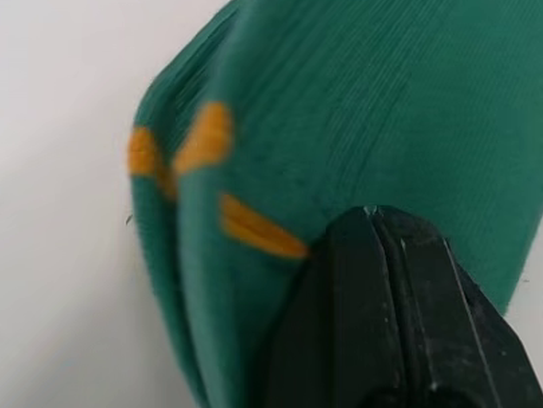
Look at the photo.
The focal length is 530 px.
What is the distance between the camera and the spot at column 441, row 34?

111 mm.

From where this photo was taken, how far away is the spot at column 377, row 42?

107 mm.

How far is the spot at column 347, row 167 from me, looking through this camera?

97 mm.

